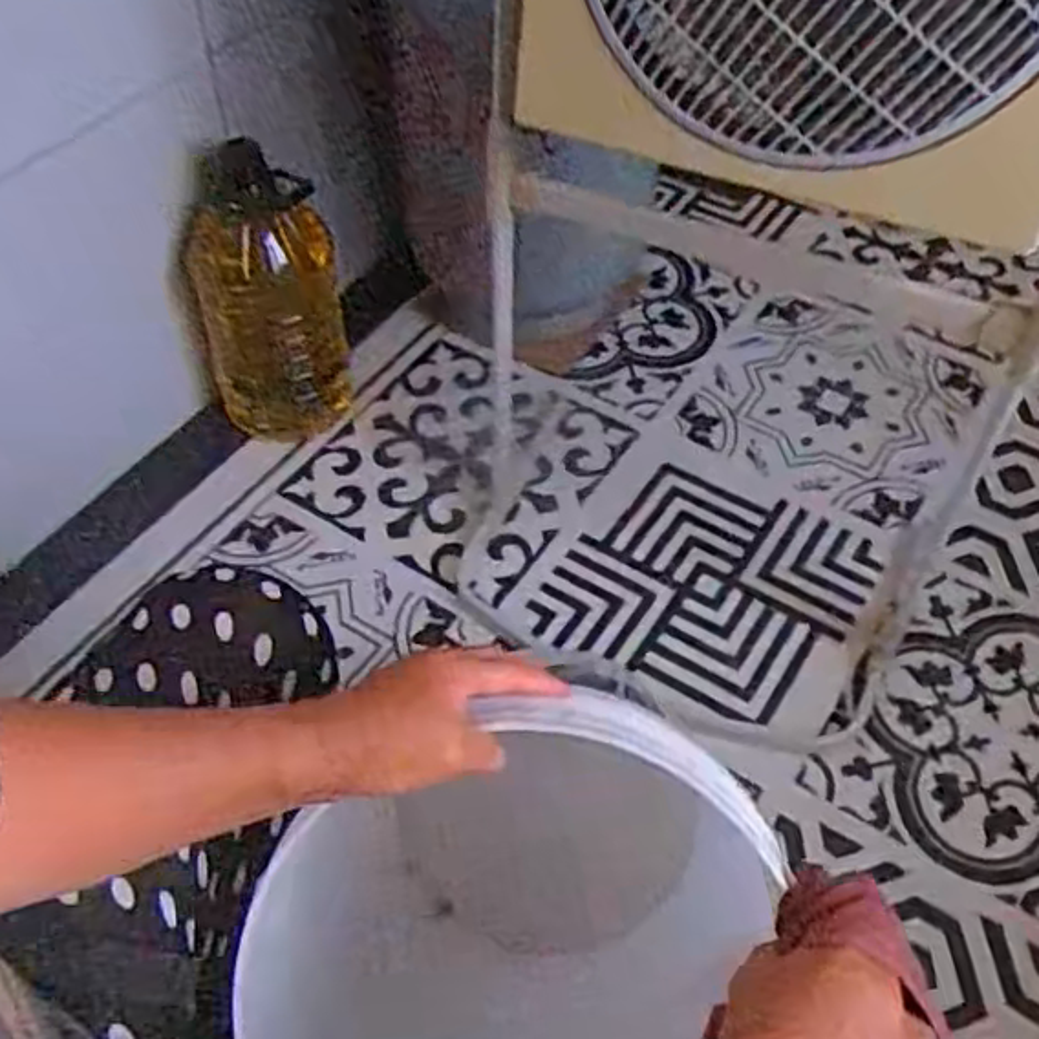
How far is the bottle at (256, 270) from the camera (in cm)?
117.8
